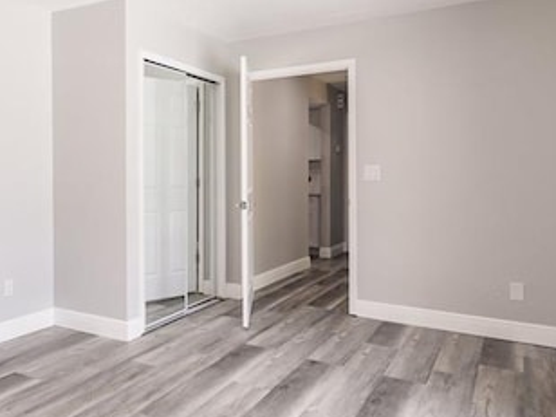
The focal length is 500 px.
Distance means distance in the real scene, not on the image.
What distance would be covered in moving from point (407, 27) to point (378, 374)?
8.59 feet

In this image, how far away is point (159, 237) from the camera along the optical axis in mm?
4267

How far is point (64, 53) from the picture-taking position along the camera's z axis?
357 cm

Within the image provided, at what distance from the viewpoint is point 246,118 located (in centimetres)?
389

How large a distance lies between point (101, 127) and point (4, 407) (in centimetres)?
195

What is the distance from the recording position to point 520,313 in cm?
401

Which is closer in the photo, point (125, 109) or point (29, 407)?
point (29, 407)

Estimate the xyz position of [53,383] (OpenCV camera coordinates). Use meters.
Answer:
(-1.31, 1.02, 2.74)

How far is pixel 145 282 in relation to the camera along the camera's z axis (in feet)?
12.9

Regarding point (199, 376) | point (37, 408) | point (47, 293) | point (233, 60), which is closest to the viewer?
point (37, 408)

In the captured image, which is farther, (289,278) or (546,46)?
(289,278)

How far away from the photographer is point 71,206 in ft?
12.0

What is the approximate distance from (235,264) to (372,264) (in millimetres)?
1251

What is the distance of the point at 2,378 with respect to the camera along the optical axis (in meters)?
2.75

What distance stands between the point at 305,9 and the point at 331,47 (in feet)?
1.76

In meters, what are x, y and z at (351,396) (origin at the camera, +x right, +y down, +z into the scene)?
(0.35, 1.01, 2.91)

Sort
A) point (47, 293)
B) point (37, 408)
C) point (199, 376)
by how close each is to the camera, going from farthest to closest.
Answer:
point (47, 293) → point (199, 376) → point (37, 408)

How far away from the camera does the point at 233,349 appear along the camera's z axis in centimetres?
350

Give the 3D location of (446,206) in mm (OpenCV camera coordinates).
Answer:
(1216, -32, 4155)

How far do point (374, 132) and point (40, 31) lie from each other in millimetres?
2796

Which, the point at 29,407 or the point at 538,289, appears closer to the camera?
the point at 29,407

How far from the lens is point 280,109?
5490 mm

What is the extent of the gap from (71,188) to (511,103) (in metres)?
3.28
